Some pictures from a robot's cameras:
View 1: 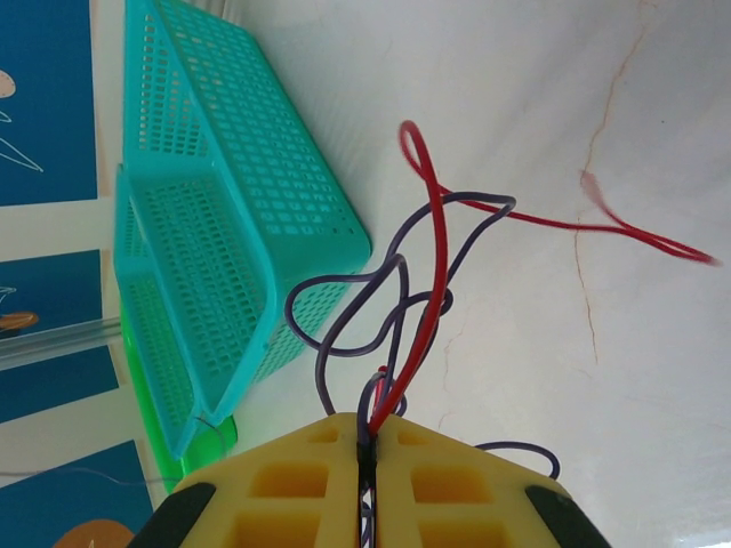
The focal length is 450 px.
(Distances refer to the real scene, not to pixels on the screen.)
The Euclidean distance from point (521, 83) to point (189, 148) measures 43.9 centimetres.
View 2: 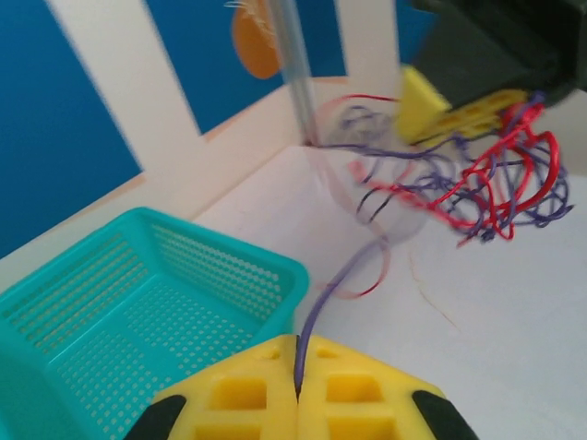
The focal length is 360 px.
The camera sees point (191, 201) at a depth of 67.0 centimetres.
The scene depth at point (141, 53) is 54.9 centimetres.
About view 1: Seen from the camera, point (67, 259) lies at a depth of 71.7 centimetres.
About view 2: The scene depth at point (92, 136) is 52.1 centimetres.
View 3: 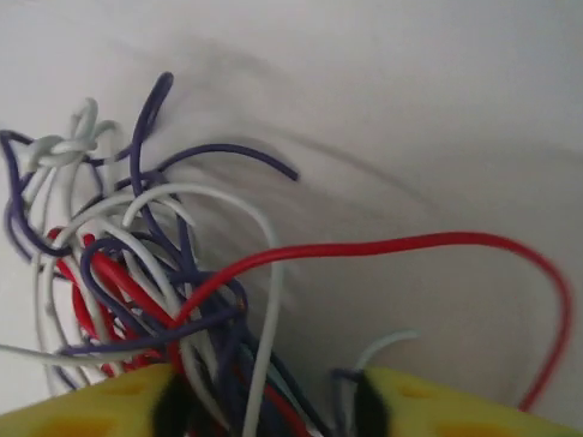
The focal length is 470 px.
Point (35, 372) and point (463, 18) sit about 14.4 centimetres from each other.
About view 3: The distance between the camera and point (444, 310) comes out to 10.7 centimetres.
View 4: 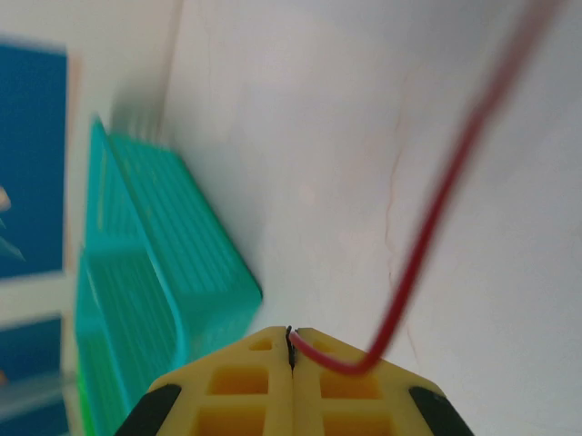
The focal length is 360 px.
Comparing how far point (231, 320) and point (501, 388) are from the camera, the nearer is point (501, 388).
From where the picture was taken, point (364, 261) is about 26.0 centimetres away.
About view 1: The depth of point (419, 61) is 27.3 centimetres.
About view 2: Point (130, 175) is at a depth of 57.6 centimetres.
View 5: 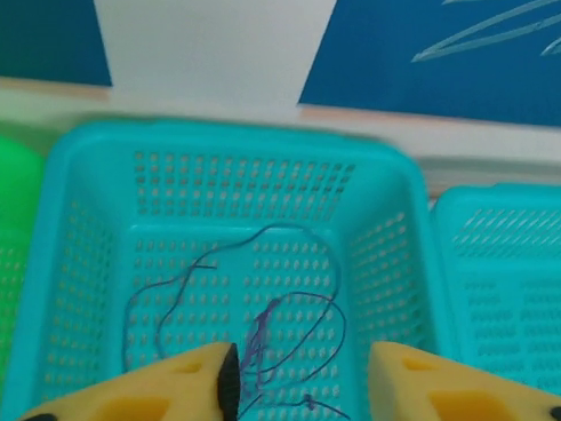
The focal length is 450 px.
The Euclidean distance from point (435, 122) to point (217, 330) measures 23.7 centimetres.
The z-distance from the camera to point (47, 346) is 25.5 centimetres.
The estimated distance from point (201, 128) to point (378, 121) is 13.2 centimetres.
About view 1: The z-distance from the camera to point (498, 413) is 27.4 centimetres.
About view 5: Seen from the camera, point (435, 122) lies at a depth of 34.1 centimetres.
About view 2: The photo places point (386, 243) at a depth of 49.6 centimetres.
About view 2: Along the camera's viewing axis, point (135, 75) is 54.8 centimetres out.
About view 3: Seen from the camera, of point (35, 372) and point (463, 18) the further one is point (35, 372).
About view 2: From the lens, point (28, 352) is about 44.5 centimetres away.
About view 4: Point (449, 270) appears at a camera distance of 21.0 centimetres.
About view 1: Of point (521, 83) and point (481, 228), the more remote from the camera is point (481, 228).
